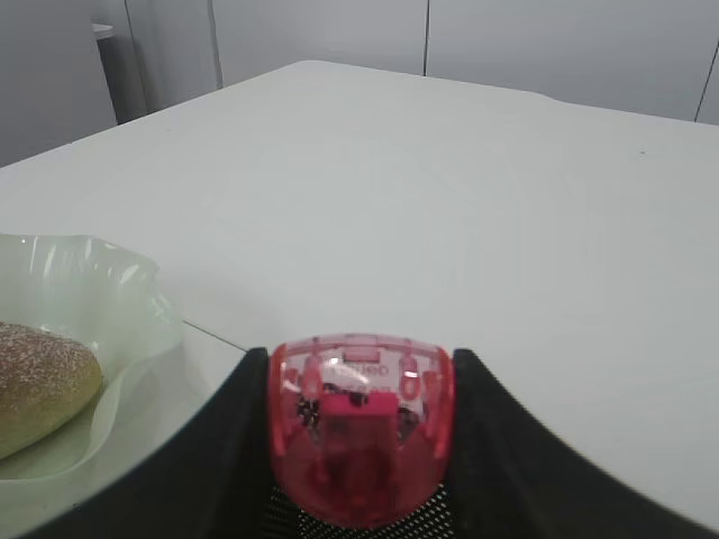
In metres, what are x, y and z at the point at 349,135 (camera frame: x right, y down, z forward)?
(-0.014, -0.134, 0.658)

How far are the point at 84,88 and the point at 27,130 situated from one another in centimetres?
15.2

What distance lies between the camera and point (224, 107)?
2.520 feet

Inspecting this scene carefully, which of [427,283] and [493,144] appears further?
[493,144]

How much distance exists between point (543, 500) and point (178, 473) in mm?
46

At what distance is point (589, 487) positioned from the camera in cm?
6.9

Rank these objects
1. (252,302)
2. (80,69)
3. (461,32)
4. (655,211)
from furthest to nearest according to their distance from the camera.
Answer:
(80,69), (461,32), (655,211), (252,302)

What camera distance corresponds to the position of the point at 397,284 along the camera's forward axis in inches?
15.59

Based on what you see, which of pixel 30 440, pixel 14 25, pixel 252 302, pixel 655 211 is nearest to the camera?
pixel 30 440

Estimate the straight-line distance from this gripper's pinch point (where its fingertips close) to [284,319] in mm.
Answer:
251

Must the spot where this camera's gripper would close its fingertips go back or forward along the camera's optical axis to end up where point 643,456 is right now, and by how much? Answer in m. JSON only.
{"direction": "forward", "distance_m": 0.147}

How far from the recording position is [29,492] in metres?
0.219

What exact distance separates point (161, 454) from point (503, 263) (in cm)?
36.4

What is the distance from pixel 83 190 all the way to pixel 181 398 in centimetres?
32.5

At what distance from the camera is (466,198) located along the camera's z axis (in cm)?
51.0

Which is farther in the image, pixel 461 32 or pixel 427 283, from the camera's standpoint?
pixel 461 32

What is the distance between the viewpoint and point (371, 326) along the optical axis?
14.08 inches

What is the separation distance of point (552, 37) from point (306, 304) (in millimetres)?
630

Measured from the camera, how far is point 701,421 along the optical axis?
0.932 feet

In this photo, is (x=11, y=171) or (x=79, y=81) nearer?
(x=11, y=171)

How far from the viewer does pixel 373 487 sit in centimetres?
10.6

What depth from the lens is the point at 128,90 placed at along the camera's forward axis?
1473mm

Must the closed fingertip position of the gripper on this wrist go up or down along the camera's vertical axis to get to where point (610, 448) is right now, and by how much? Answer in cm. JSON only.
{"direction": "down", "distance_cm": 7.3}

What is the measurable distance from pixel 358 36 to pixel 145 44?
659 mm

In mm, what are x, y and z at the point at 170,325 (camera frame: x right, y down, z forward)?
(-101, 41, 292)

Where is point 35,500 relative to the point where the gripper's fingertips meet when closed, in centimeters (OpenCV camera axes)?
(-13.8, 8.3, 11.6)

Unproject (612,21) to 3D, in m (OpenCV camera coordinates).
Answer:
(0.341, -0.306, 0.754)
